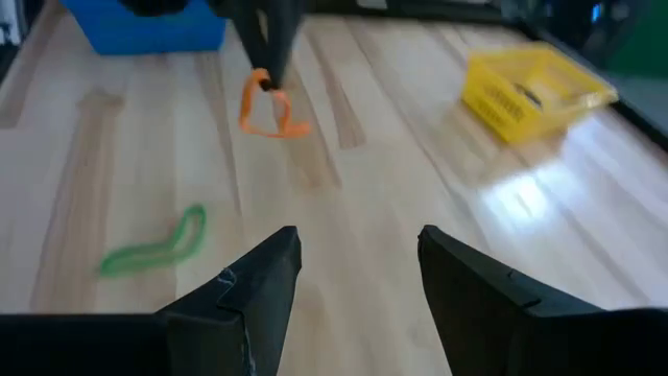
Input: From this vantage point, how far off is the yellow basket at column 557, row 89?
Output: 44.2 centimetres.
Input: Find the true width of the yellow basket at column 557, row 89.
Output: 16.5 centimetres.
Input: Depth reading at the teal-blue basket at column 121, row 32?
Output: 33.4 centimetres.
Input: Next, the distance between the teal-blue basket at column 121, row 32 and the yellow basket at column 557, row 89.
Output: 51.6 centimetres.
